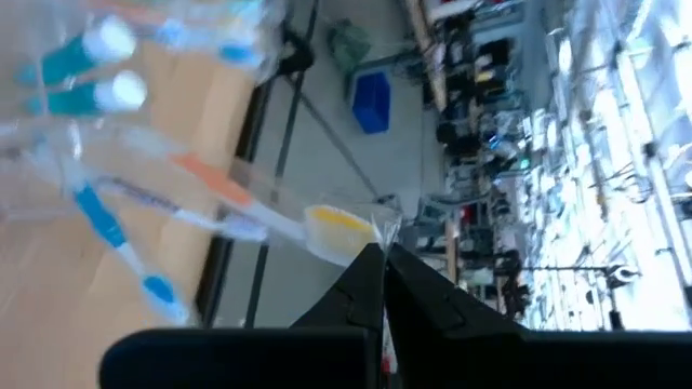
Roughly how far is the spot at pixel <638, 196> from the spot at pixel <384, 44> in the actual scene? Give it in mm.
Around 2976 millimetres, point to point.

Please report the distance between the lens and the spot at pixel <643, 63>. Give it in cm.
373 centimetres, roughly.

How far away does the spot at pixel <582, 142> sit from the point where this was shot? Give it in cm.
About 418 centimetres from the camera.

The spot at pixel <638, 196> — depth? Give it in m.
Approximately 3.47 metres.

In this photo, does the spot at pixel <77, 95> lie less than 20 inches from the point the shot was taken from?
Yep.

